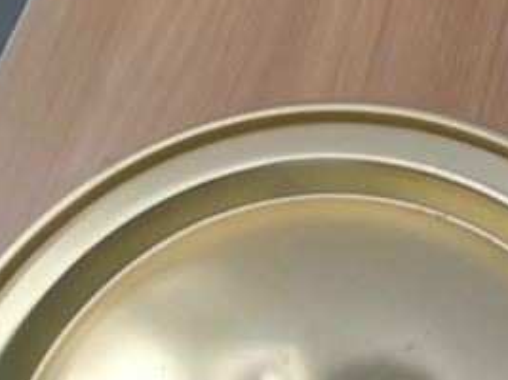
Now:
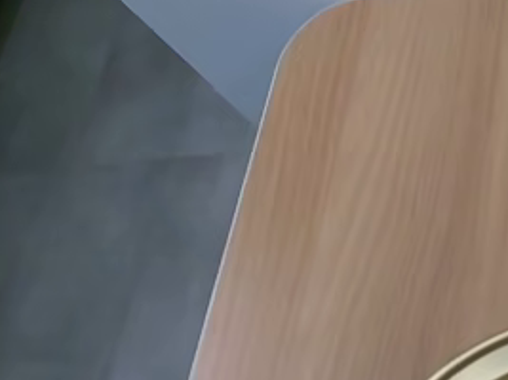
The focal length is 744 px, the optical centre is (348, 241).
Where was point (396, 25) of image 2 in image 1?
out of view
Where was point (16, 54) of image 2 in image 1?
out of view
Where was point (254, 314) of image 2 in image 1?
[12, 156]
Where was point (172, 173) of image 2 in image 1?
hidden
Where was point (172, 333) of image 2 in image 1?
hidden
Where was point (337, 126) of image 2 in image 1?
out of view
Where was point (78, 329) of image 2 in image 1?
out of view
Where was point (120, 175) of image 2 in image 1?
out of view
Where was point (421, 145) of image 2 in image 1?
out of view
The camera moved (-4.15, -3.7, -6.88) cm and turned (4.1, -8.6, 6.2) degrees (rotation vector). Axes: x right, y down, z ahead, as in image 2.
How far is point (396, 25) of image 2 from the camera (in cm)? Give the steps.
In image 1: out of view, so can't triangulate
Estimated depth ≈ 42.4 cm
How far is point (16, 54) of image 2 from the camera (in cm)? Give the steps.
In image 1: out of view, so can't triangulate
Estimated depth ≈ 194.3 cm
